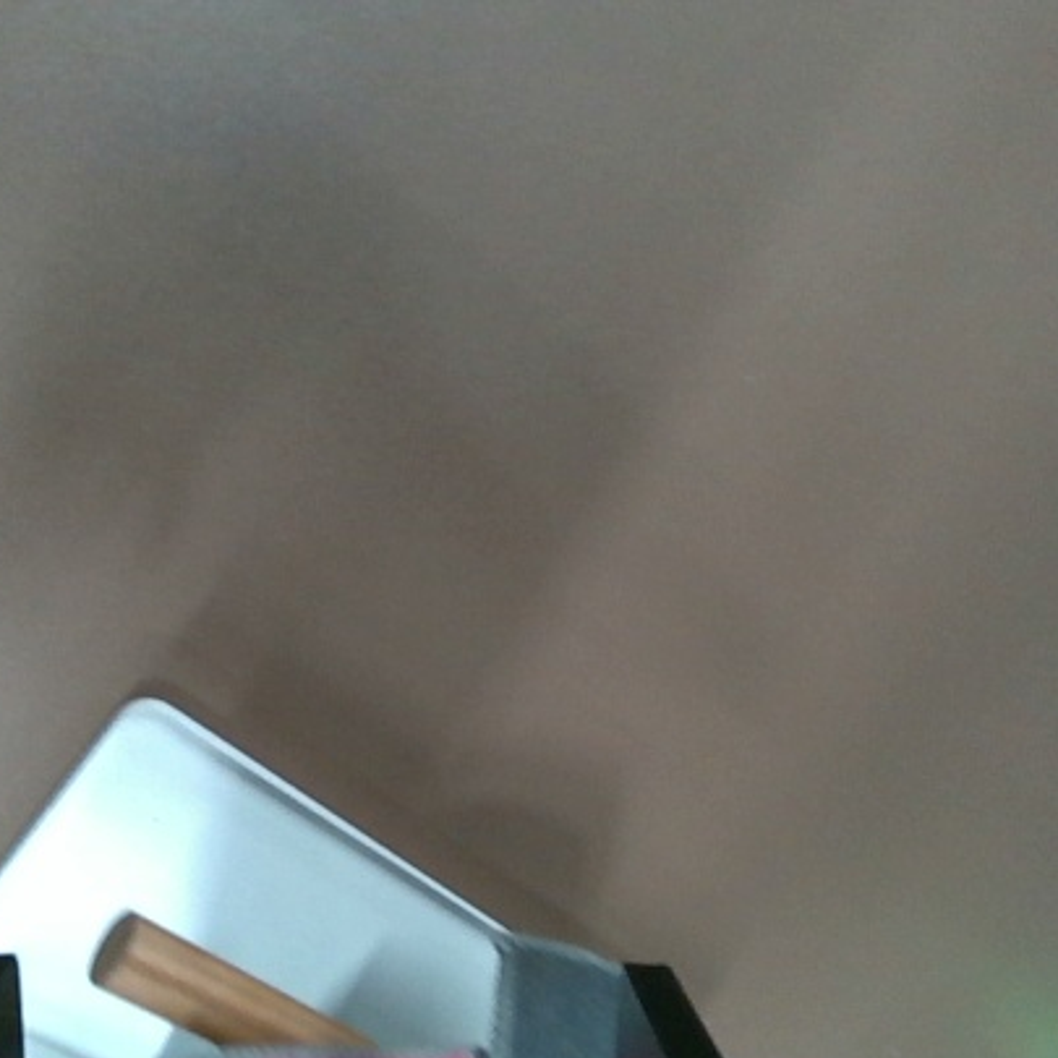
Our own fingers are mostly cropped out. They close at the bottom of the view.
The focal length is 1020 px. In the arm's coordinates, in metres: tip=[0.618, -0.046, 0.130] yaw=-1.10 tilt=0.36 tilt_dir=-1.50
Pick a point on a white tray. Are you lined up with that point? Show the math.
White tray: at (165, 829)
Going straight down, the gripper lands at: (199, 765)
Offset right in the picture: about -0.010 m
Offset up in the picture: about -0.018 m
Picture right, in the arm's axes = (cos(yaw), sin(yaw)) = (cos(-1.10), sin(-1.10)) = (0.454, -0.891)
Picture up, in the arm's axes = (-sin(yaw), cos(yaw)) = (0.891, 0.454)
Move = offset right * picture right + offset up * picture up = -0.010 * (0.454, -0.891) + (-0.018) * (0.891, 0.454) = (-0.021, 0.001) m
New position = tip + move = (0.618, -0.046) + (-0.021, 0.001) = (0.597, -0.045) m
Distance to move = sqrt((-0.021)^2 + 0.001^2) = 0.021 m
Lined up (within 0.02 m)? 0.021 >= 0.02, so no
